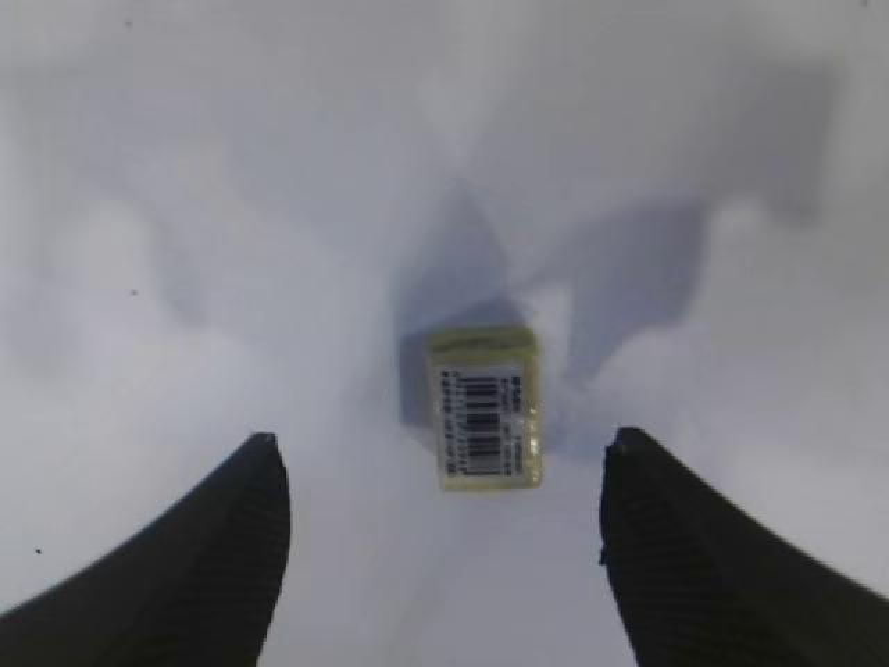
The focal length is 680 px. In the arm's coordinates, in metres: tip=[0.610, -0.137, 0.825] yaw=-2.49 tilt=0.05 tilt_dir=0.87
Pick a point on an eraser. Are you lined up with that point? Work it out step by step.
Eraser: at (484, 406)
Spot straight below the gripper: (443, 399)
Offset right in the image ≈ 0.008 m
Offset up in the image ≈ -0.001 m
Image right, in the arm's axes = (cos(yaw), sin(yaw)) = (cos(-2.49), sin(-2.49)) = (-0.795, -0.606)
Image up, in the arm's axes = (-sin(yaw), cos(yaw)) = (0.606, -0.795)
Move = offset right · image right + offset up · image up = 0.008 · (-0.795, -0.606) + (-0.001) · (0.606, -0.795) = (-0.007, -0.004) m
Goal = tip + move = (0.610, -0.137) + (-0.007, -0.004) = (0.603, -0.141) m
Distance to move = √((-0.007)² + (-0.004)²) = 0.008 m
Lined up (within 0.02 m)? 0.008 < 0.02, so yes
